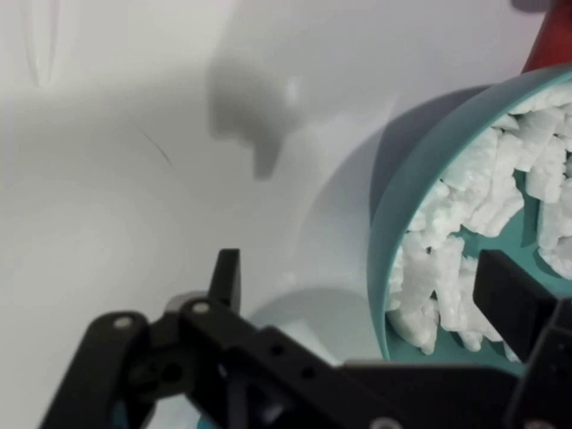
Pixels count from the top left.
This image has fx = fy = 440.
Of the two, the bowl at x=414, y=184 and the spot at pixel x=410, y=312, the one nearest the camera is the bowl at x=414, y=184.
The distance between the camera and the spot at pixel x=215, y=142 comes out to 19 centimetres.
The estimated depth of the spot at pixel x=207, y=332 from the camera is 10 centimetres.
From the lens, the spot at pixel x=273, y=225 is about 21 centimetres away.
